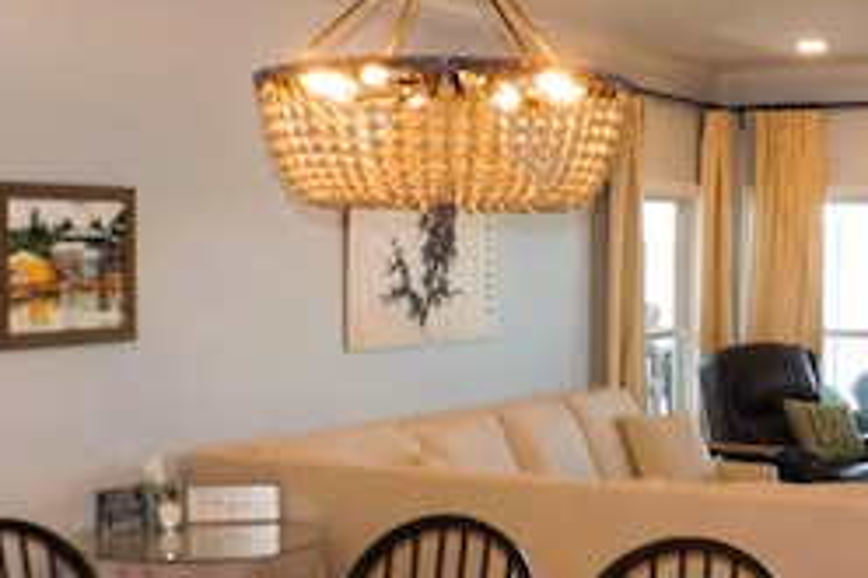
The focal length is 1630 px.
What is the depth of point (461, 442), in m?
5.906
